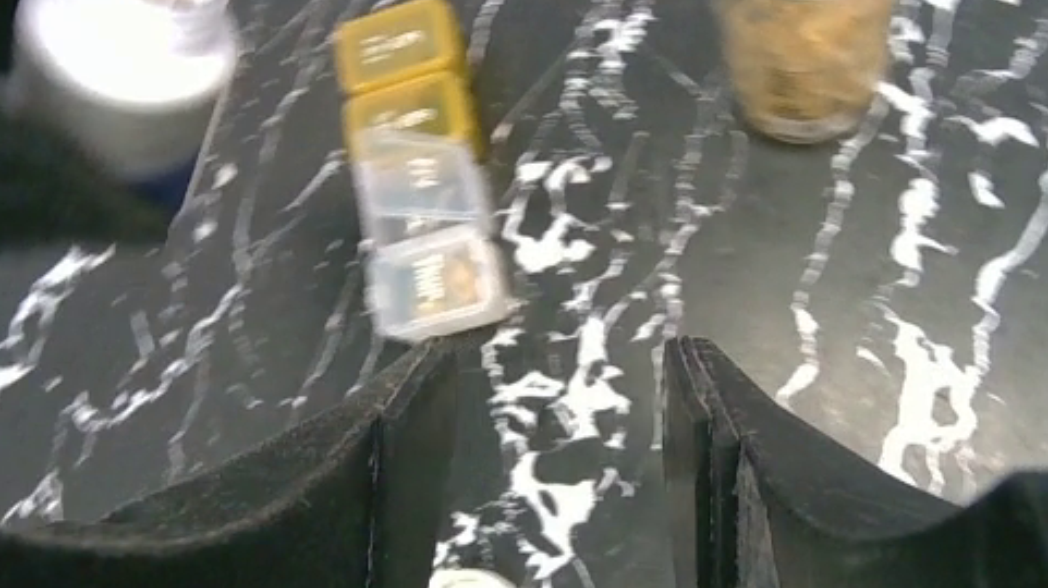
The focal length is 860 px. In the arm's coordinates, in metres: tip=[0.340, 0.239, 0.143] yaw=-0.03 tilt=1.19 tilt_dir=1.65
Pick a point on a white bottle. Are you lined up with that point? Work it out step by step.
White bottle: pixel (127, 40)
Spot straight below the gripper: (677, 424)
Error right in the picture ≈ -0.107 m
Error up in the picture ≈ 0.080 m
Picture right, in the arm's axes = (cos(yaw), sin(yaw)) = (cos(-0.03), sin(-0.03)) = (1.000, -0.030)
Picture up, in the arm's axes = (-sin(yaw), cos(yaw)) = (0.030, 1.000)
Move = error right × picture right + error up × picture up = -0.107 × (1.000, -0.030) + 0.080 × (0.030, 1.000) = (-0.105, 0.083) m
Goal = tip + move = (0.340, 0.239) + (-0.105, 0.083) = (0.235, 0.322) m
Length of the move = √((-0.105)² + 0.083²) = 0.134 m
Lined up (within 0.02 m)? 0.134 ≥ 0.02, so no
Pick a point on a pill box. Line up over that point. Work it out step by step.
Pill box: pixel (436, 286)
Spot straight below the gripper: (677, 424)
Error right in the picture ≈ -0.070 m
Error up in the picture ≈ 0.043 m
Picture right, in the arm's axes = (cos(yaw), sin(yaw)) = (cos(-0.03), sin(-0.03)) = (1.000, -0.030)
Picture up, in the arm's axes = (-sin(yaw), cos(yaw)) = (0.030, 1.000)
Move = error right × picture right + error up × picture up = -0.070 × (1.000, -0.030) + 0.043 × (0.030, 1.000) = (-0.069, 0.045) m
Goal = tip + move = (0.340, 0.239) + (-0.069, 0.045) = (0.271, 0.284) m
Length of the move = √((-0.069)² + 0.045²) = 0.082 m
Already lined up (within 0.02 m)? 0.082 ≥ 0.02, so no
